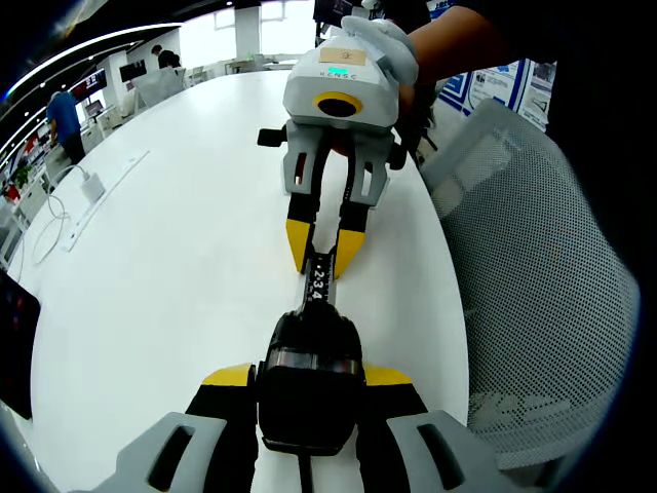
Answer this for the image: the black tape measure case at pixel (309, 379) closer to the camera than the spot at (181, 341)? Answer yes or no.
Yes
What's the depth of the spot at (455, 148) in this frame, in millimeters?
274 millimeters
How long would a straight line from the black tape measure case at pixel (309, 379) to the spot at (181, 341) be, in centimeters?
14.7 centimeters
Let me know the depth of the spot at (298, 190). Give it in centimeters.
17.7 centimeters
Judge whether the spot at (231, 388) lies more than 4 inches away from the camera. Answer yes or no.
No
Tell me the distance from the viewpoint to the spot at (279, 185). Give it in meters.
0.274 meters
